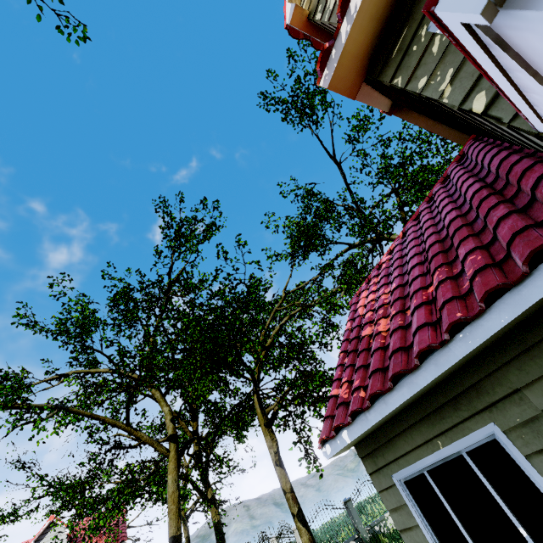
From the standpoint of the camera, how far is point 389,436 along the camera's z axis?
14.0 ft

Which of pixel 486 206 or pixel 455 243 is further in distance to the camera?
pixel 455 243

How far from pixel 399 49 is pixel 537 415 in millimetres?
4226

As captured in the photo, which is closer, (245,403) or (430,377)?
(430,377)

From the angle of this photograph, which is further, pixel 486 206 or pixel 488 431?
pixel 486 206

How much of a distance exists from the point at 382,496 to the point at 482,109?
5.49m

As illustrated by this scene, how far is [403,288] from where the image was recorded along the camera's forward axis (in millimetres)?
5121

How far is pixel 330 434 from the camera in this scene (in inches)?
187

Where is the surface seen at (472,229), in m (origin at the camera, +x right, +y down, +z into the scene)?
(2.78, -0.58, 3.77)

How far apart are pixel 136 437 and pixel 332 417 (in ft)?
39.2

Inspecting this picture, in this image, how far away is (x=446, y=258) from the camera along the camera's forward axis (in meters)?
4.04

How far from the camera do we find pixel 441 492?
12.0 feet

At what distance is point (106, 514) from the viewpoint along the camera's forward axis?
12.6 meters

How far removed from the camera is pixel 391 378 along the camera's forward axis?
11.8 feet

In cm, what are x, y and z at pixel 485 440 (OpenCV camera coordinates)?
(253, 200, 320)

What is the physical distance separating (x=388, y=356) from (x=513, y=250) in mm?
2267

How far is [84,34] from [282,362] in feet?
62.5

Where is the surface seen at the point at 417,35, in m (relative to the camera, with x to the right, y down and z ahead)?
(1.58, -2.54, 2.92)

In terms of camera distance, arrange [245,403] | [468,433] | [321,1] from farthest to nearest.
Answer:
[245,403], [321,1], [468,433]

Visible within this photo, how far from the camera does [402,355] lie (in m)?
3.72

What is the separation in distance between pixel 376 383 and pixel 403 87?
3.82m

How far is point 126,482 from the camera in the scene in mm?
14617

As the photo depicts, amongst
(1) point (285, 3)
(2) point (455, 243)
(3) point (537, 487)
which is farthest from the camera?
(1) point (285, 3)
